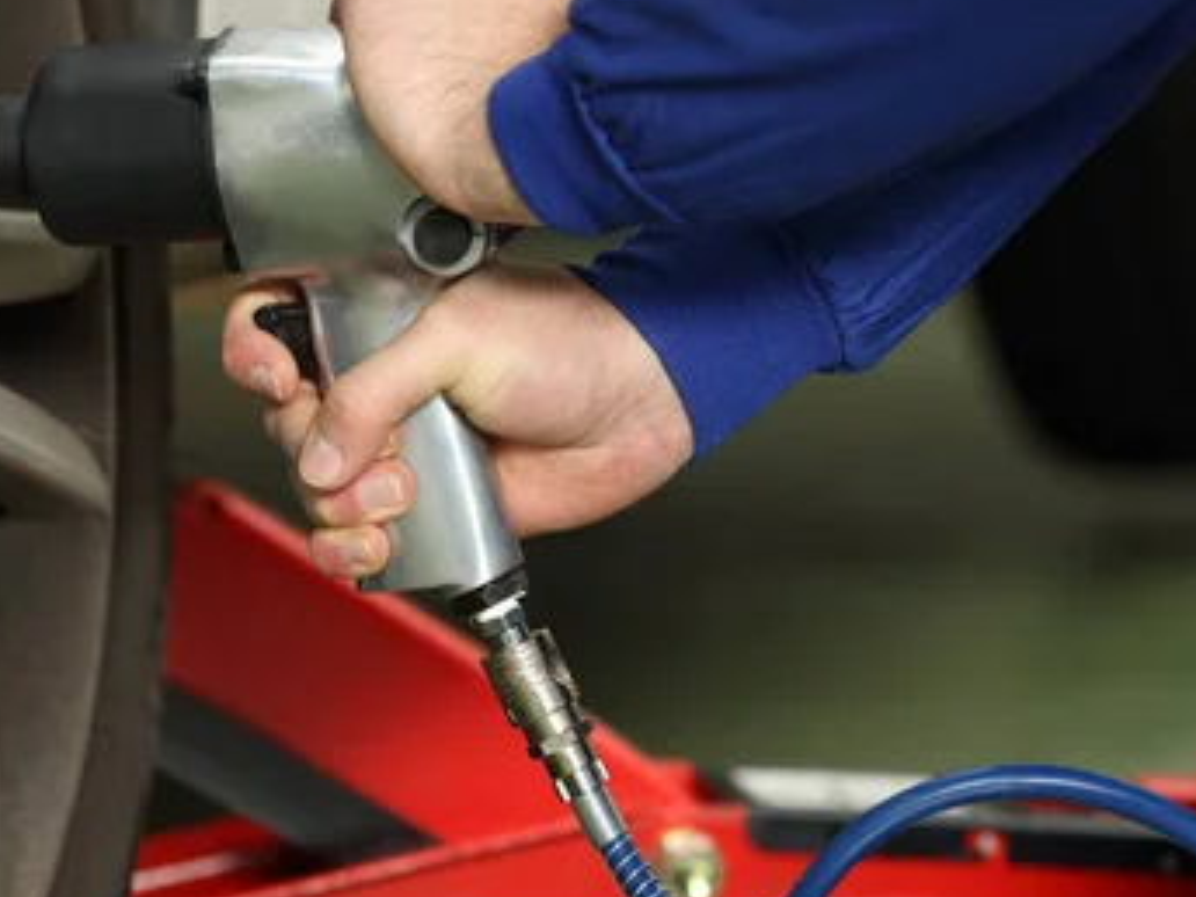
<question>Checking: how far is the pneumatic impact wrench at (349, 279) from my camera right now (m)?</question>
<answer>1.061m</answer>
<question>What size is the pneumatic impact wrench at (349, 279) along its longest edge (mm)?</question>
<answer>260mm</answer>
